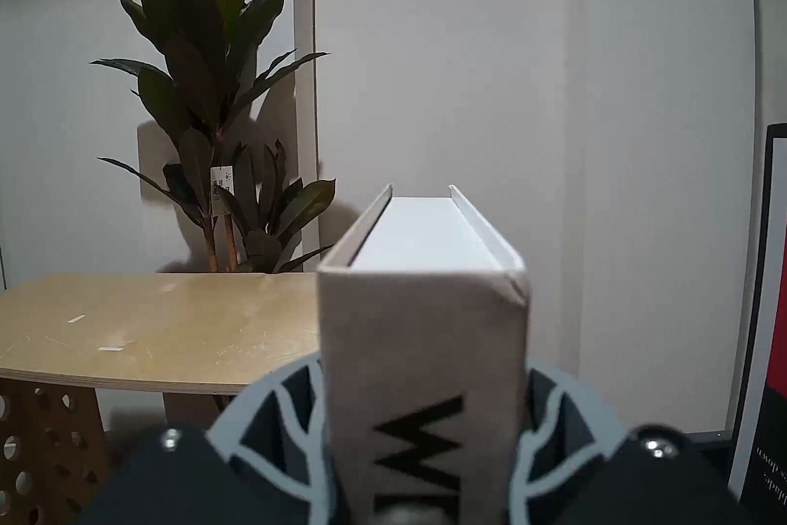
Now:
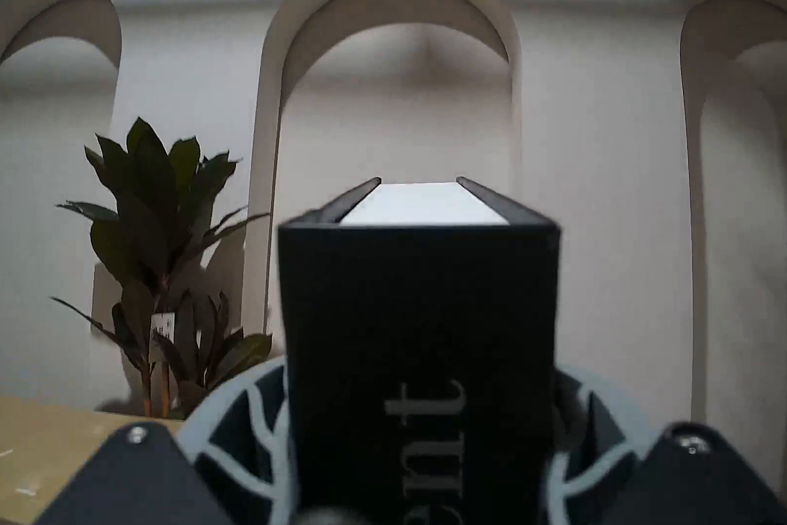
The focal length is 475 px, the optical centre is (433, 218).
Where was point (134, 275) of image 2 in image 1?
[189, 126]
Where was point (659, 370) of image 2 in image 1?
[718, 206]
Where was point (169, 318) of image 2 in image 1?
[227, 171]
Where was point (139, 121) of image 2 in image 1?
out of view
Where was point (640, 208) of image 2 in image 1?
[706, 41]
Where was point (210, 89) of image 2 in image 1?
out of view
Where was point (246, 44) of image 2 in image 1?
out of view
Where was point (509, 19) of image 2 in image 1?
out of view
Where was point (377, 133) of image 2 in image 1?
out of view
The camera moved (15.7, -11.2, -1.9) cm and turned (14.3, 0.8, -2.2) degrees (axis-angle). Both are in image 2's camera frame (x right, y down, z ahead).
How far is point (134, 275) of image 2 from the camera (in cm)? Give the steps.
Match in image 1: (189, 126)
Lens distortion: too large to triangulate
Depth by eye: about 119.9 cm
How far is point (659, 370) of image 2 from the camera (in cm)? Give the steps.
Match in image 1: (718, 206)
Lens distortion: too large to triangulate
Depth by eye: about 134.0 cm
